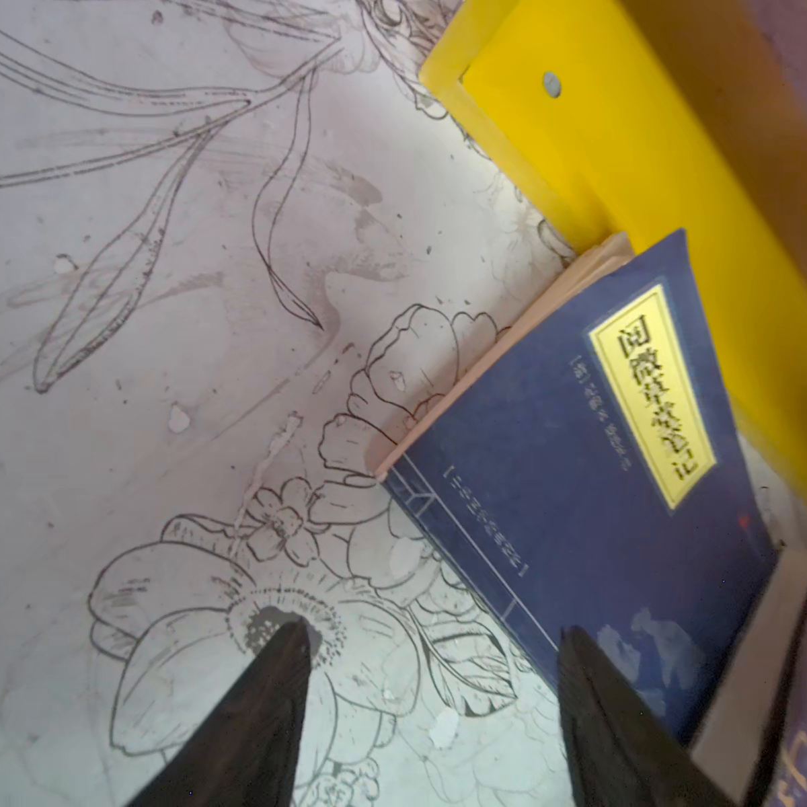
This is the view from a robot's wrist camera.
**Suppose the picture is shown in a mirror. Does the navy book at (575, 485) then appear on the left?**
yes

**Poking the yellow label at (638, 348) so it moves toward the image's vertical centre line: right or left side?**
right

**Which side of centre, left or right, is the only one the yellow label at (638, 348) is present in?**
right

